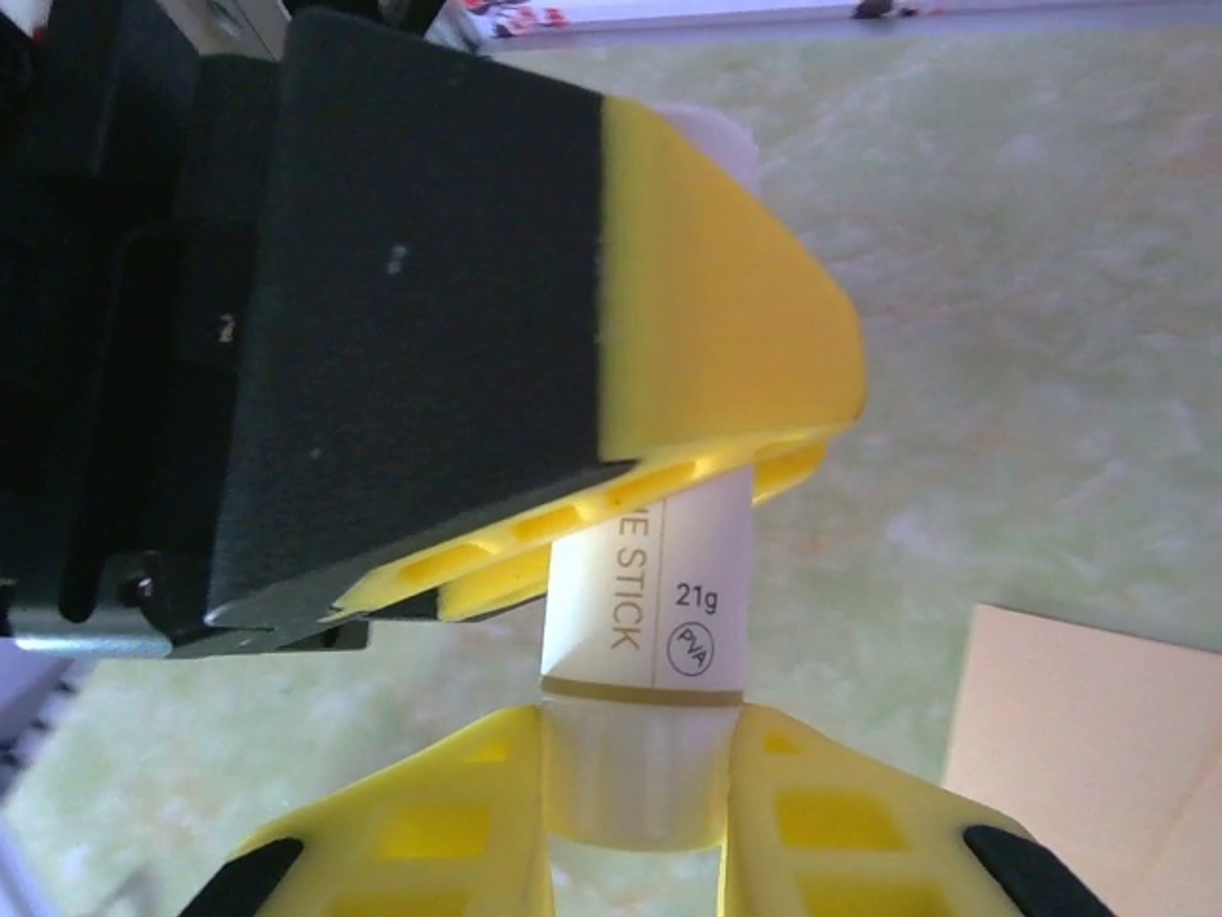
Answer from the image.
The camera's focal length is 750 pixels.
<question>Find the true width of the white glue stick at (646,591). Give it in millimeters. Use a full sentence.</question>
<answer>Edge to edge, the white glue stick at (646,591) spans 23 millimeters.</answer>
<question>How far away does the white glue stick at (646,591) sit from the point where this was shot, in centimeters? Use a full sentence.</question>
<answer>The camera sees the white glue stick at (646,591) at a depth of 8.2 centimeters.</answer>
